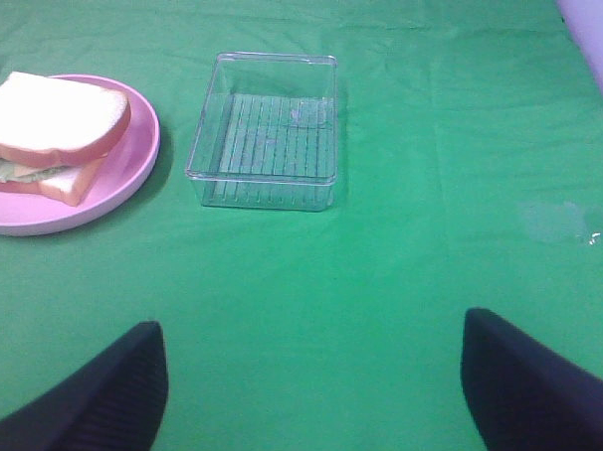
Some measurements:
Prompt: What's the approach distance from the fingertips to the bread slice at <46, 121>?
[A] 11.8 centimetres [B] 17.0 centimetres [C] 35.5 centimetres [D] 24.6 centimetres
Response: C

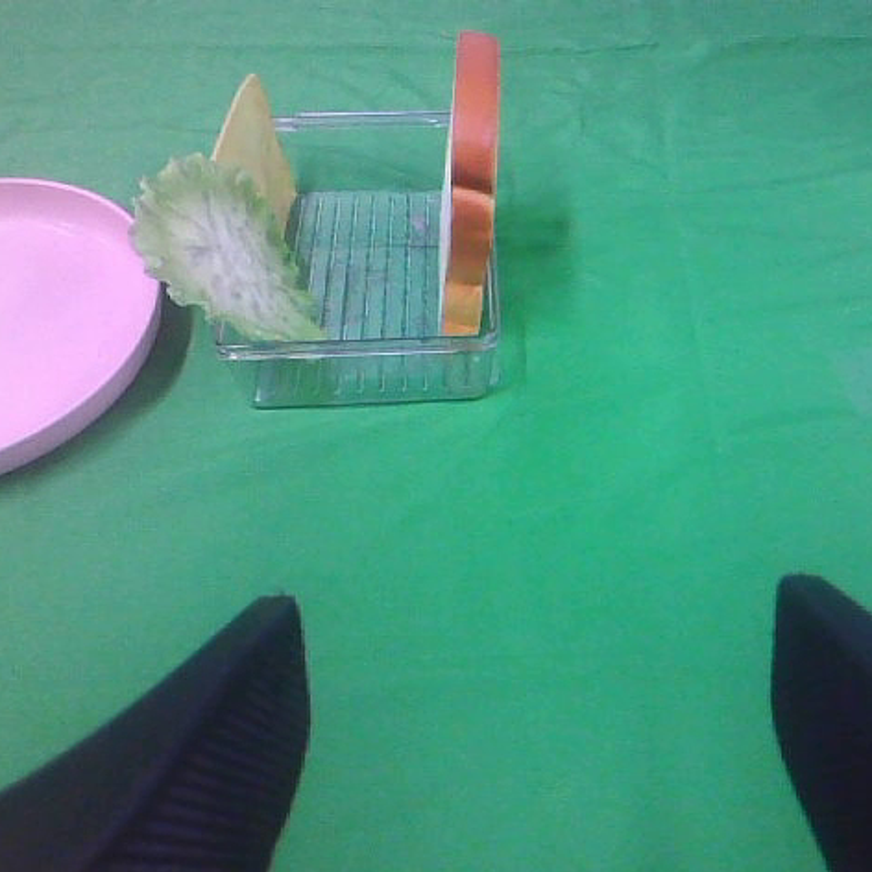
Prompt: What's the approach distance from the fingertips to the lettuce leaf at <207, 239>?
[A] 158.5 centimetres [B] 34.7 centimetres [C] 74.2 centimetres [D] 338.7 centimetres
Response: B

